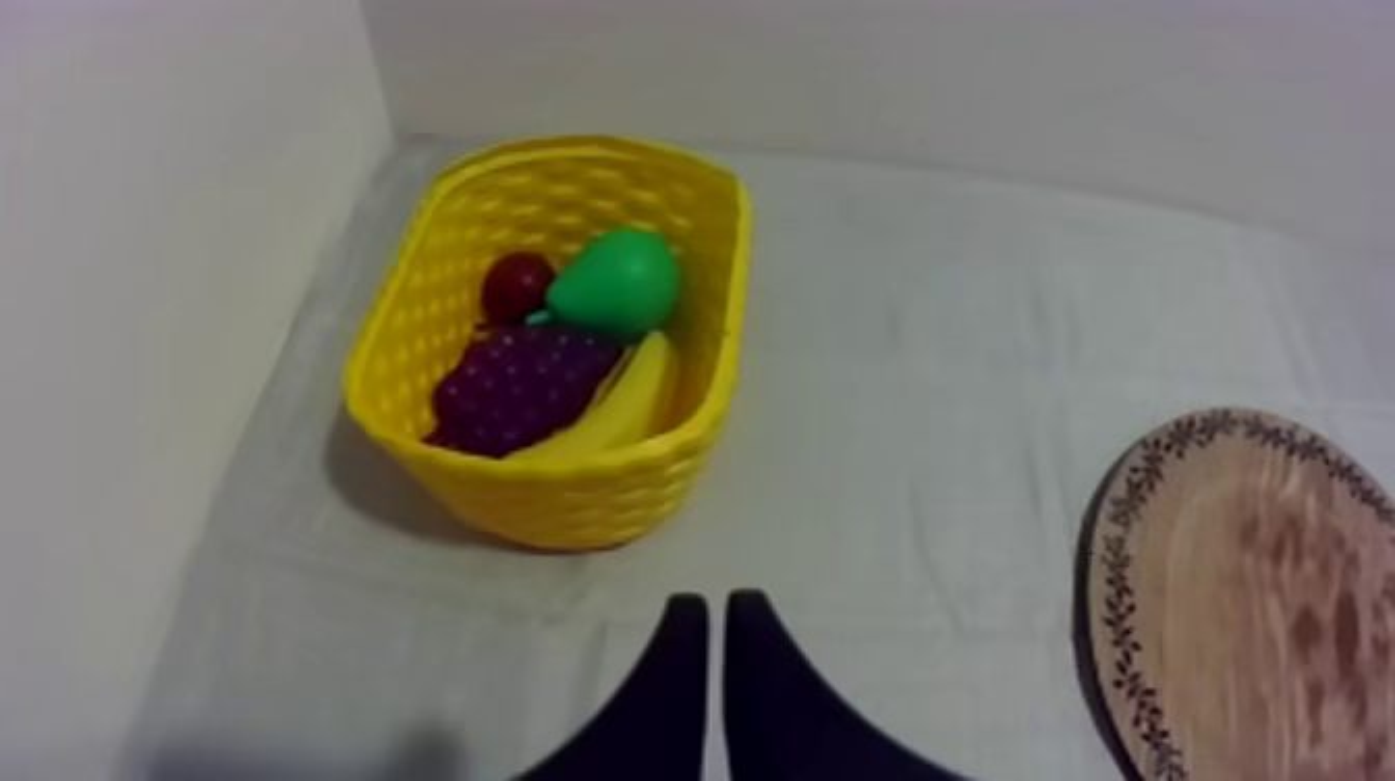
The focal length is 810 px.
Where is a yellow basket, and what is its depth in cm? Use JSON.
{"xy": [667, 447], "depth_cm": 34.8}
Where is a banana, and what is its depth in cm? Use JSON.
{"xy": [630, 399], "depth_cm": 42.0}
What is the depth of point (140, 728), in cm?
35.0
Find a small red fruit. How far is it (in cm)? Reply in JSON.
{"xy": [513, 283], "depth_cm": 47.7}
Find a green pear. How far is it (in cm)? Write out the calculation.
Location: (619, 283)
Edges: (566, 270), (677, 293)
Size in the image = √((677 − 566)² + (293 − 270)²) = 113 px
Real size ≈ 6.8 cm
Distance = focal length × real size ÷ size in the image = 810 × 6.8 ÷ 113 = 48.7 cm
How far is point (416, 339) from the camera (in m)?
0.421
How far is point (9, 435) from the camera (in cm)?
26.7
